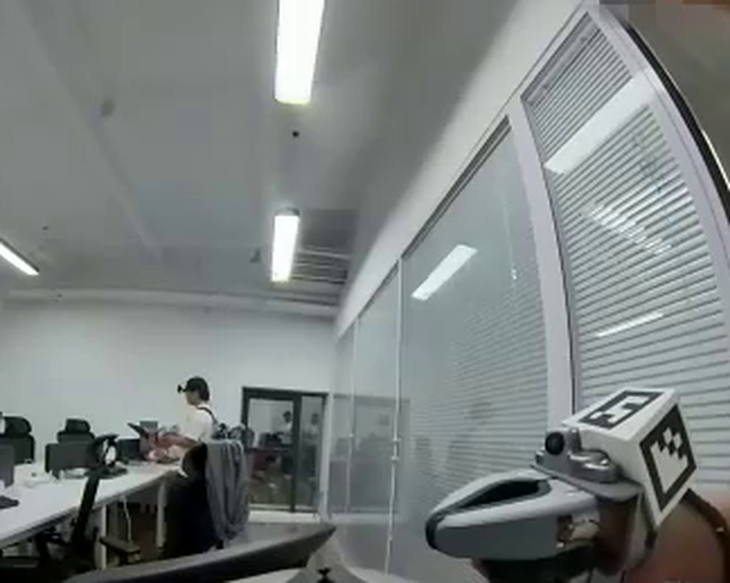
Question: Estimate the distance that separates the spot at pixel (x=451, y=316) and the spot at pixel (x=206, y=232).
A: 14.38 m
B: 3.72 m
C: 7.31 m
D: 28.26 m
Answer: B

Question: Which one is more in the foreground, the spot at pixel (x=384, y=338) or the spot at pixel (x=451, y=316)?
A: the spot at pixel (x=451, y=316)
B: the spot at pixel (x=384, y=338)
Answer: A

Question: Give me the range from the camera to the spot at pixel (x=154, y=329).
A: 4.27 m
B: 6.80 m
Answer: A

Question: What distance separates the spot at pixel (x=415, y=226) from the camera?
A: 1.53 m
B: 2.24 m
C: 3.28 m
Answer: B

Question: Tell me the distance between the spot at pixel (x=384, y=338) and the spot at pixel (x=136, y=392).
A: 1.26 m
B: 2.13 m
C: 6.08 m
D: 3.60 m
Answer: D

